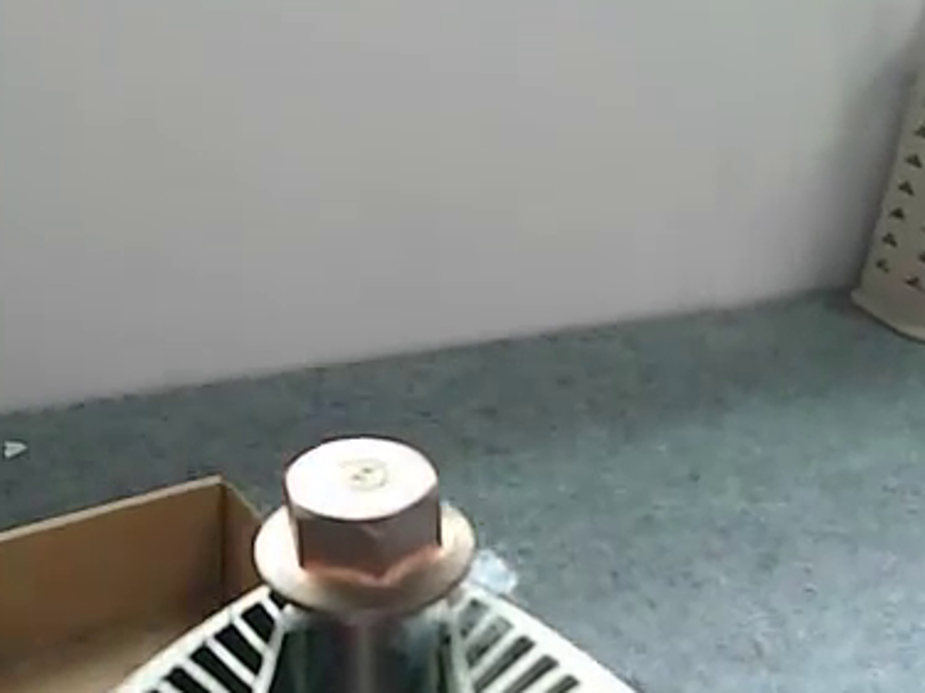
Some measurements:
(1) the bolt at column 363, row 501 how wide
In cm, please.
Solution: 1.6 cm
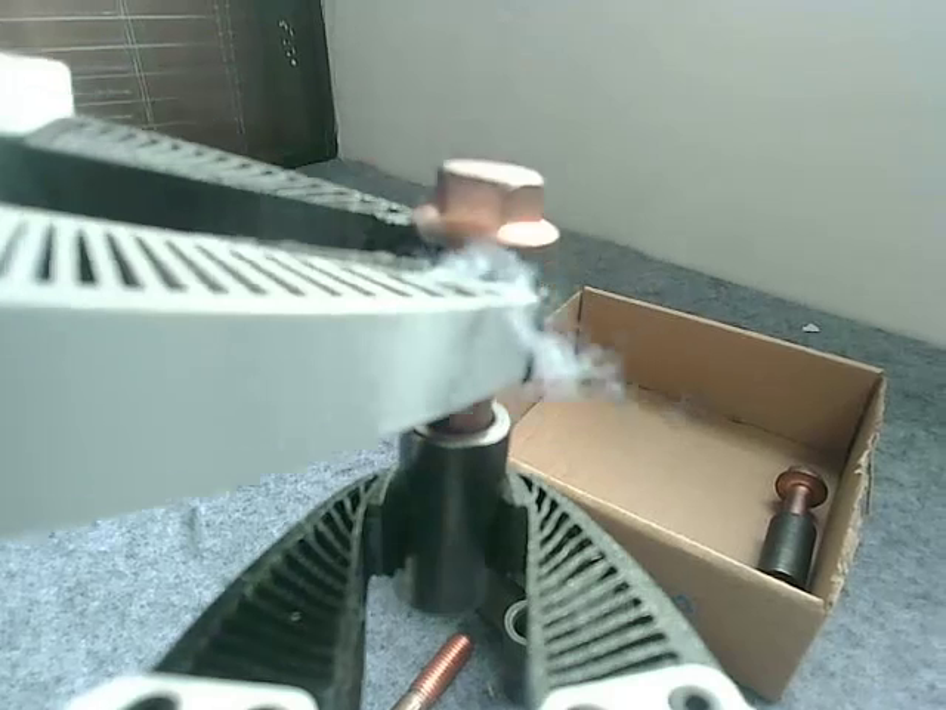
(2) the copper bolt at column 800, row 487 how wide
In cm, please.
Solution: 1.9 cm
